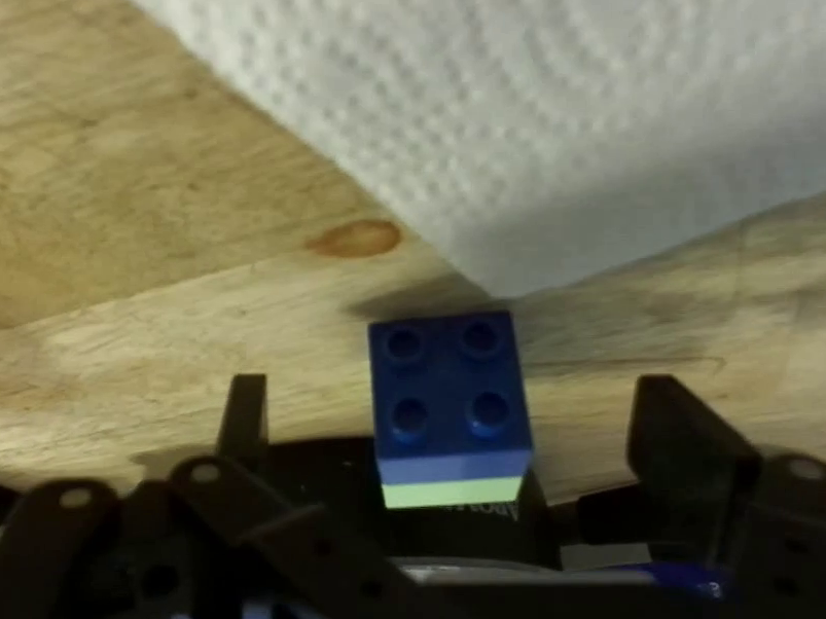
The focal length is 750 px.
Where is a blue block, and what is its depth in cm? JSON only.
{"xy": [446, 375], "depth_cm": 16.0}
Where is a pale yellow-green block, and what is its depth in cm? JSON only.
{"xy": [493, 488], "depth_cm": 17.7}
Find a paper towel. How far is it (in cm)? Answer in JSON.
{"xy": [579, 98], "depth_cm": 9.6}
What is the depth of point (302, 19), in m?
0.083
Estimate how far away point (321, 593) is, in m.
0.085
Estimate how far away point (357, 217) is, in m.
0.132
